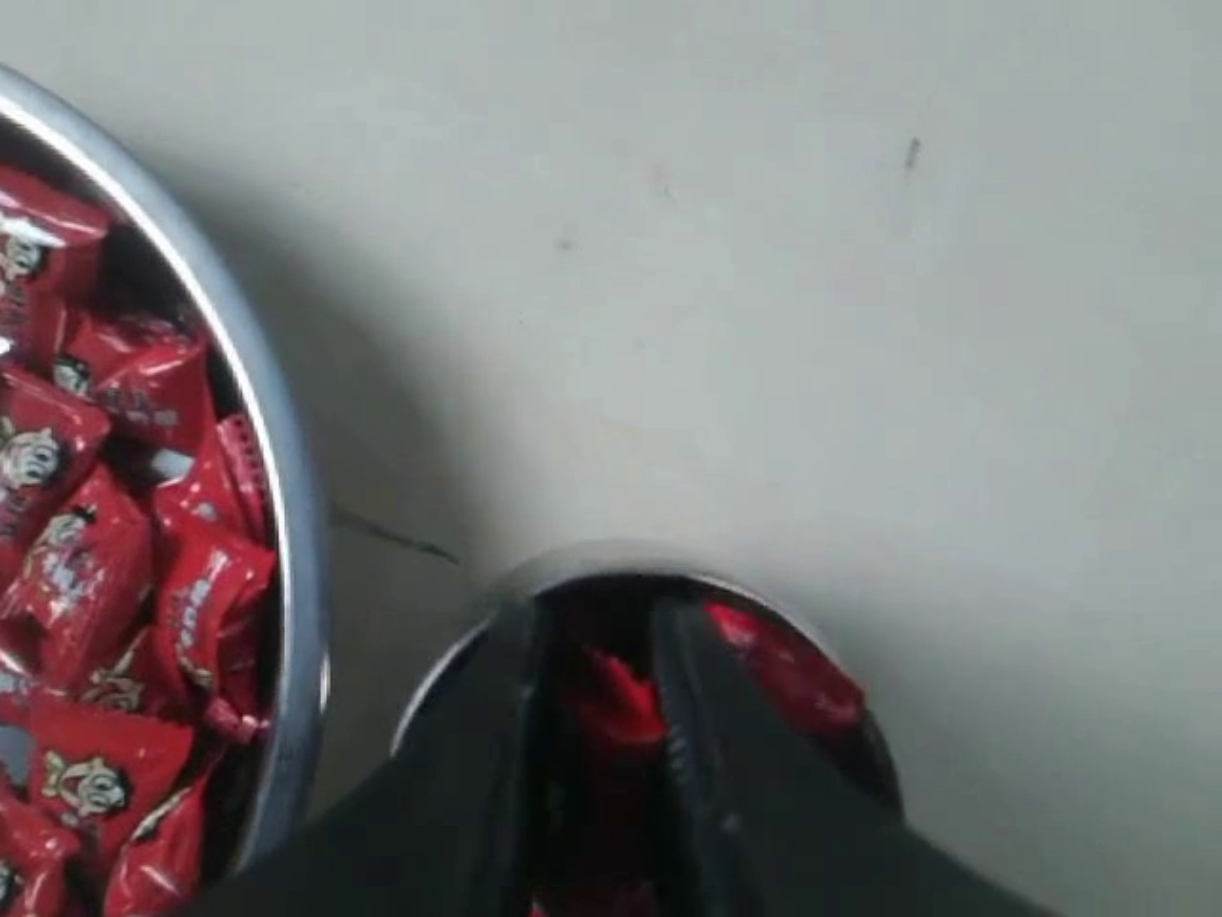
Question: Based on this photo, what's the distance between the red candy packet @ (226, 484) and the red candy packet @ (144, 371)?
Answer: 0.026 m

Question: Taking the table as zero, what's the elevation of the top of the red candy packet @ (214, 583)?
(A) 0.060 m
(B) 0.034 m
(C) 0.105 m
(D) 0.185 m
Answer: B

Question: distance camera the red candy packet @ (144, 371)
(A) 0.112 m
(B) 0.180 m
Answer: B

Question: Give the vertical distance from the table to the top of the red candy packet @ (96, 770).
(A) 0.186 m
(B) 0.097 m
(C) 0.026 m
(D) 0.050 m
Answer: C

